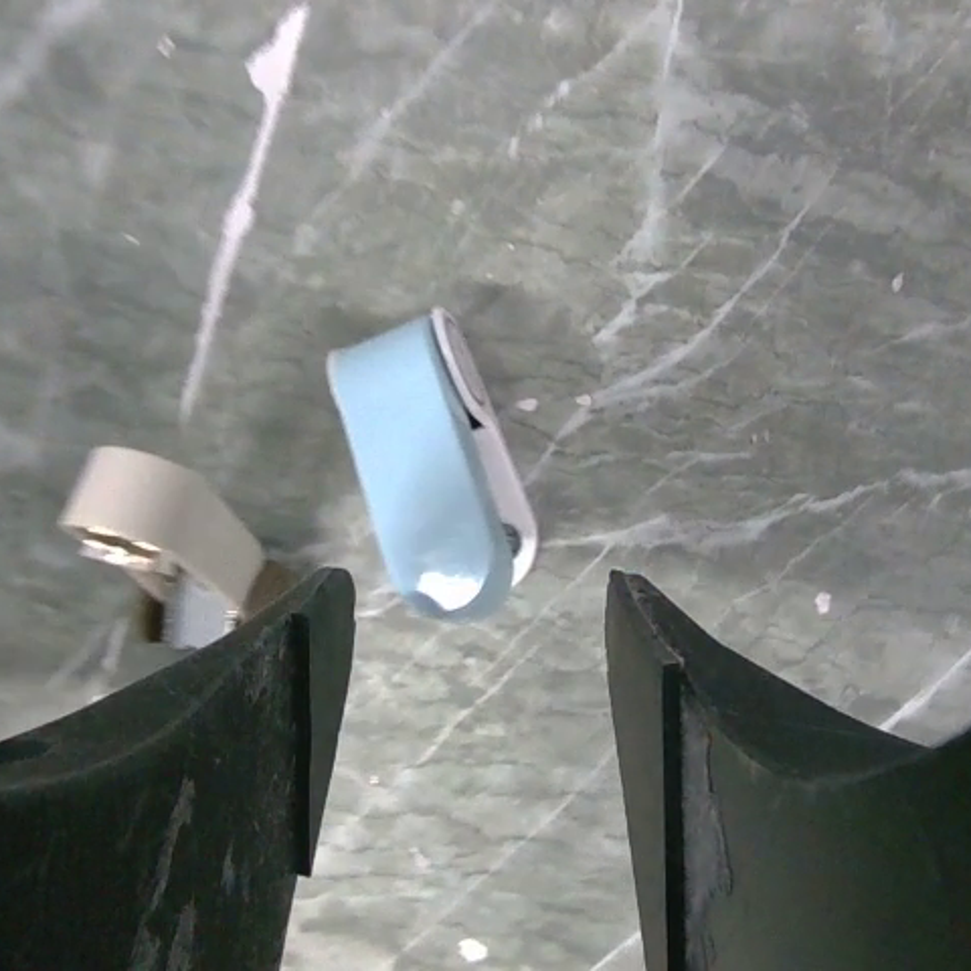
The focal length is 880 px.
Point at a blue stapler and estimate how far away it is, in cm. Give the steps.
Position in the image: (439, 476)
Edge pixels: (381, 334), (488, 614)
Size in the image = √((488 - 381)² + (614 - 334)²) = 300 px
Physical size ≈ 6.1 cm
Distance from the camera = focal length × physical size / size in the image = 880 × 6.1 / 300 = 17.9 cm
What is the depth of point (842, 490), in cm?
20.5
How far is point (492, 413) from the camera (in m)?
0.204
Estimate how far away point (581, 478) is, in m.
0.210
